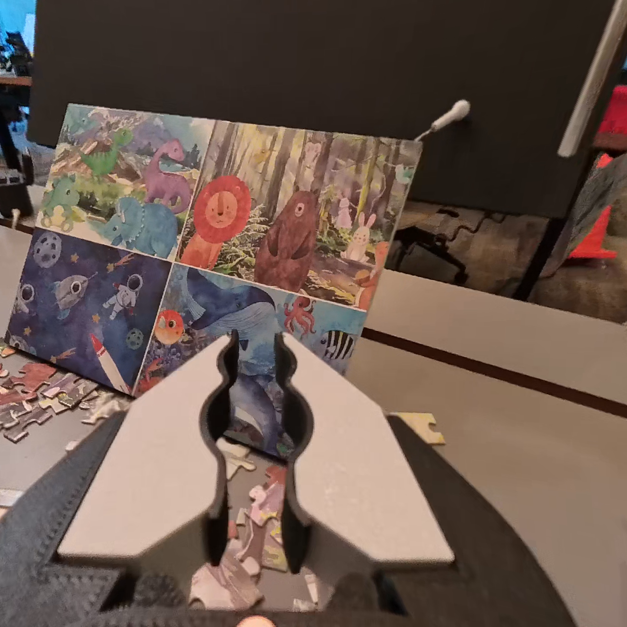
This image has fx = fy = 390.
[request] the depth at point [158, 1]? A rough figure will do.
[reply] 34 centimeters
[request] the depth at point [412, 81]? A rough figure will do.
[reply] 30 centimeters
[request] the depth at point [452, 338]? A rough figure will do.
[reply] 43 centimeters
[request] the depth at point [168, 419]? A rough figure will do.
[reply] 8 centimeters
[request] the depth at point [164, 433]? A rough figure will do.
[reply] 8 centimeters
